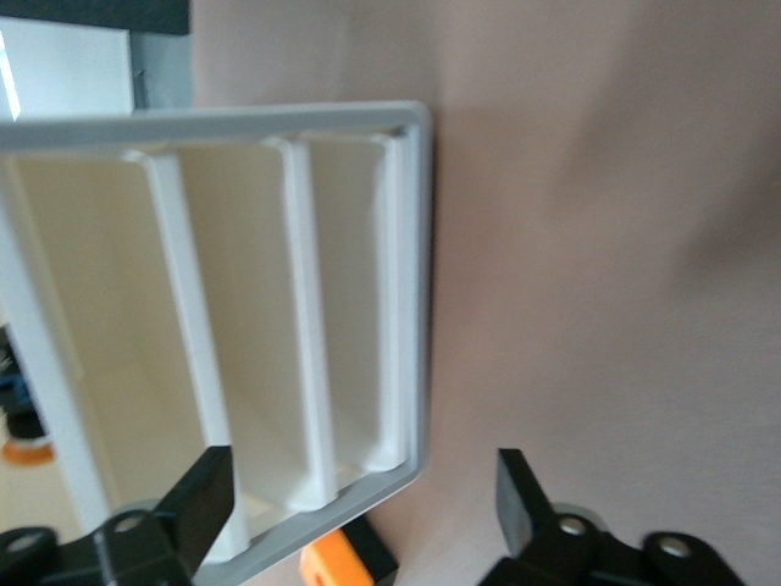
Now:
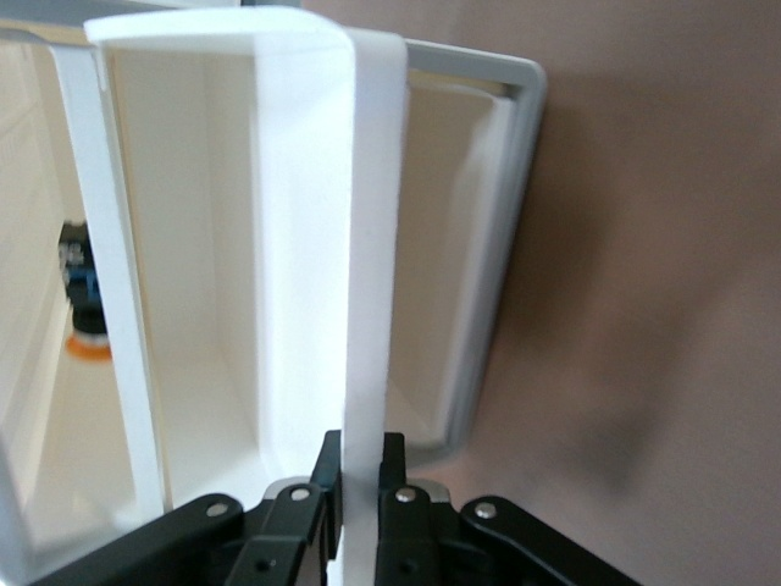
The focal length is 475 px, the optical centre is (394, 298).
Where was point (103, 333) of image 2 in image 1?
[41, 436]
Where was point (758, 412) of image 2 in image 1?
[655, 378]
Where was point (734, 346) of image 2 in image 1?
[625, 326]
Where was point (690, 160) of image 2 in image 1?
[558, 175]
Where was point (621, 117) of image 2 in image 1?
[497, 145]
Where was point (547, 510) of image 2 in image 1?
hidden
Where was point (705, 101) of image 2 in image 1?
[559, 125]
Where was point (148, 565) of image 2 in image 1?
on the gripper
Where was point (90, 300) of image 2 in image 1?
[21, 403]
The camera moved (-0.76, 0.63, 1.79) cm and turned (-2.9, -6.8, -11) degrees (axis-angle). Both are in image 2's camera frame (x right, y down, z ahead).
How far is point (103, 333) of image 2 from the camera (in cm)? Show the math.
In image 1: (41, 436)
Lens distortion: small
Without the rotation = (41, 436) rotated by (2.9, 6.8, 11) degrees = (109, 342)
Shift in y = 342 − 333 = 9 px, too small to triangulate
Depth by eye ≈ 27.4 cm
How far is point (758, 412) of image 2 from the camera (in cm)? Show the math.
In image 1: (655, 378)
Lens distortion: small
Without the rotation = (655, 378) rotated by (2.9, 6.8, 11) degrees = (711, 415)
Shift in x = 711 − 758 = -47 px
Pixels from centre = 711 − 394 = 317 px
Depth = (focal length × move right − pixels from centre × move ahead) ÷ shift = (475 × (-0.76) − 317 × 1.79) ÷ (-47) = (-361 − 567.43) ÷ (-47) = -928.43 ÷ (-47) = 19.8 cm
